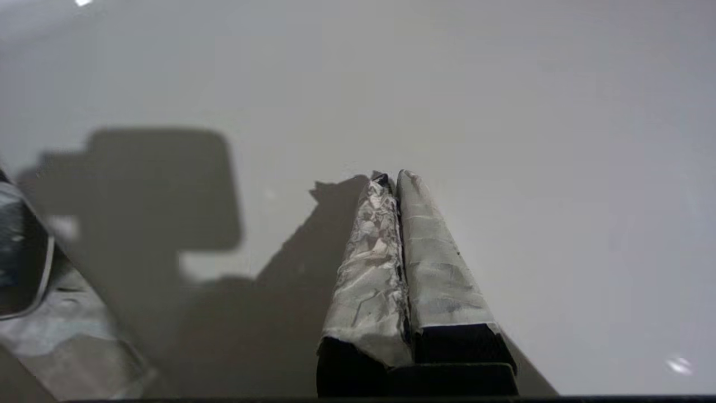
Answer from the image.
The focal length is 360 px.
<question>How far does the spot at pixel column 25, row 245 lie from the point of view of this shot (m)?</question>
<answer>0.400 meters from the camera.</answer>
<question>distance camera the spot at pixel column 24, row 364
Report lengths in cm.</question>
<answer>Looks like 60.2 centimeters.</answer>
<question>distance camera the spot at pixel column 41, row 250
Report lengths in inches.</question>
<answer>About 15.8 inches.</answer>
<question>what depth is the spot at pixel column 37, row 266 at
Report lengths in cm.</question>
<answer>Somewhere near 39.8 centimeters.</answer>
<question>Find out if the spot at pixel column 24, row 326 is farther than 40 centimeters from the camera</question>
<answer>yep</answer>
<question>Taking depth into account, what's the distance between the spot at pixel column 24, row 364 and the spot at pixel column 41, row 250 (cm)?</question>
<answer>The distance is about 36.1 centimeters.</answer>
